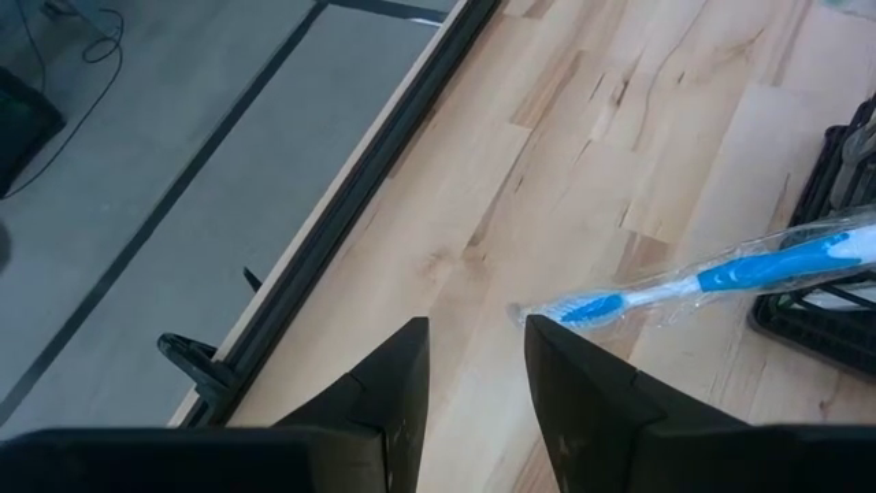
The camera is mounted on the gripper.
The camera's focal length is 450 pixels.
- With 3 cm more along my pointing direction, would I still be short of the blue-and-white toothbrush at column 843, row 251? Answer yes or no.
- Yes.
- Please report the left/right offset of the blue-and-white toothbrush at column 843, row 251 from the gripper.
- That's 14.2 cm right.
